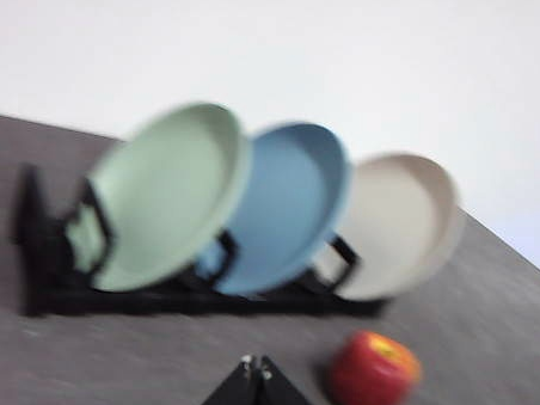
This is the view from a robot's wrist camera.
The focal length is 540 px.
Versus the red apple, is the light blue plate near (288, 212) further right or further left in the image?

Left

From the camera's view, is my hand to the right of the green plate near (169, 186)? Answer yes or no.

Yes

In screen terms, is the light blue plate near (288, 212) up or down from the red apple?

Up

